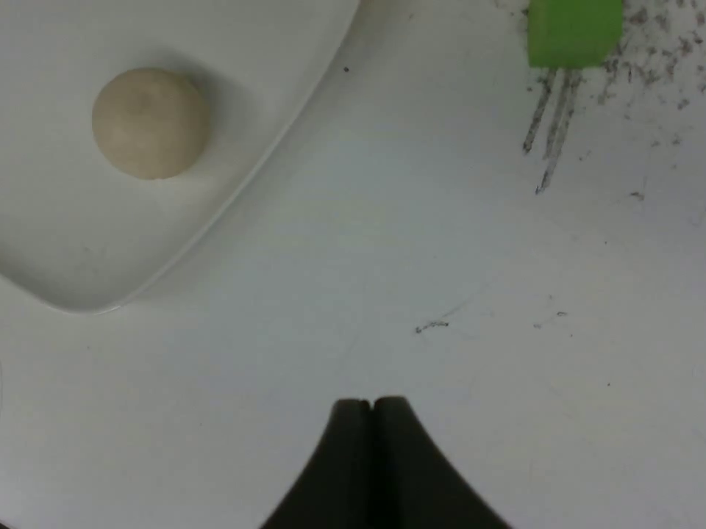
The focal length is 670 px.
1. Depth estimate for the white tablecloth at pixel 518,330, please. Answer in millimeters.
327
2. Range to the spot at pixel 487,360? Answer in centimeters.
32.5
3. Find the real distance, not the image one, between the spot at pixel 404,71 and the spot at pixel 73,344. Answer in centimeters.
21.6
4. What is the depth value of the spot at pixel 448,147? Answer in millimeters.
339
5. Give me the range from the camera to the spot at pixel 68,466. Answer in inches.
12.6
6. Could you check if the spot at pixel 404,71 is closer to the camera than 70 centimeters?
yep
